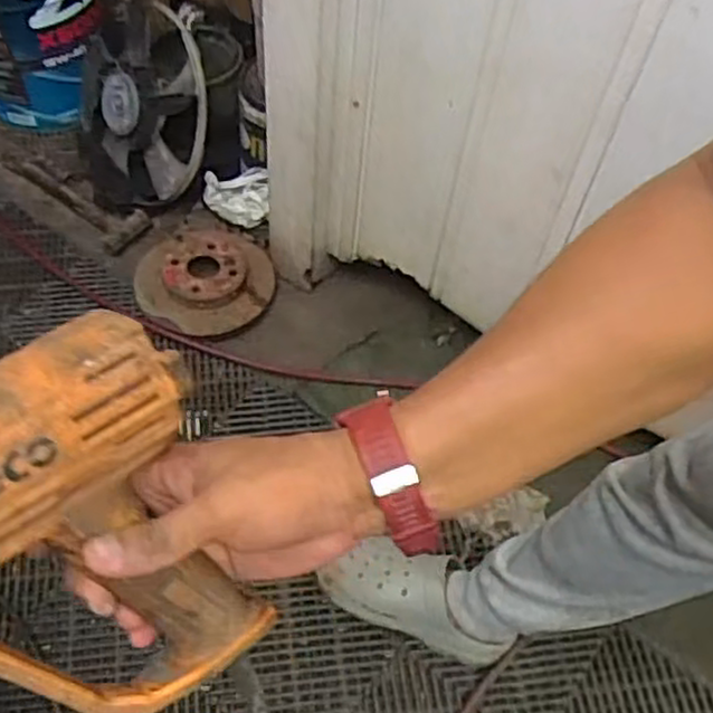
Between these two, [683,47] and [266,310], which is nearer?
[683,47]

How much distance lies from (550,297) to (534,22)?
59.9 cm

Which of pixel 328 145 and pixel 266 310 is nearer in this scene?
pixel 328 145

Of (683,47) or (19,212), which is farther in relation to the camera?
(19,212)

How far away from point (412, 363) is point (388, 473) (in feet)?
3.112

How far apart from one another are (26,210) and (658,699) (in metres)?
1.259

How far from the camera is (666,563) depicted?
79.0 centimetres

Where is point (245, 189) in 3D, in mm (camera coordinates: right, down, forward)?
(-196, -293, 1398)

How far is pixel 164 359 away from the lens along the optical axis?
35.2 cm

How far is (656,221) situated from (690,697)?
89.7 centimetres

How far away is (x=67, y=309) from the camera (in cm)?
133.9

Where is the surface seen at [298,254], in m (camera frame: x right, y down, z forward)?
(-0.096, -0.169, 1.323)

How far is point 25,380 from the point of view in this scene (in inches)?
12.92

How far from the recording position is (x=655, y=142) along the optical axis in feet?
2.917

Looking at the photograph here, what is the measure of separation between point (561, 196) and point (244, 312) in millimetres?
555

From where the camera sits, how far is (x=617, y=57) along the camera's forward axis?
82.4 centimetres

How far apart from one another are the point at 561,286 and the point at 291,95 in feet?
2.612

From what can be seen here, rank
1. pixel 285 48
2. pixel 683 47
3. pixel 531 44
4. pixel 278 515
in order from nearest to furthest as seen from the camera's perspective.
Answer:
1. pixel 278 515
2. pixel 683 47
3. pixel 531 44
4. pixel 285 48

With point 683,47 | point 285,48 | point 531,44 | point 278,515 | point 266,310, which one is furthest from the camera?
point 266,310

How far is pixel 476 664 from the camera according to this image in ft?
3.429

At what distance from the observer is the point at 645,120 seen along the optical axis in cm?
86.9

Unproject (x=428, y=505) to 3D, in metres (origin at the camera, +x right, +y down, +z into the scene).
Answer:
(0.035, 0.073, 0.396)

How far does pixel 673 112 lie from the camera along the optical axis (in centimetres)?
84.9
